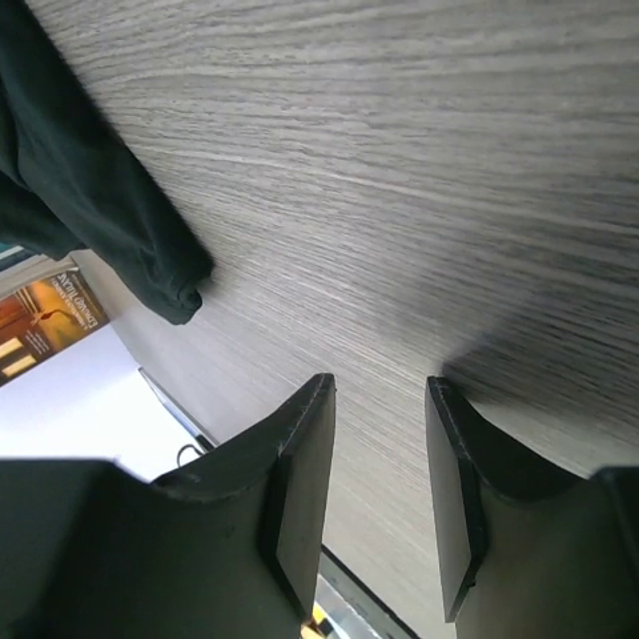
> I need the approach-axis distance from the fingertips to the dark cloth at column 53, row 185. (in cm) Round it. Write numbers in words.
thirteen centimetres
> To grab the dark cloth, do I steer left or right?
left
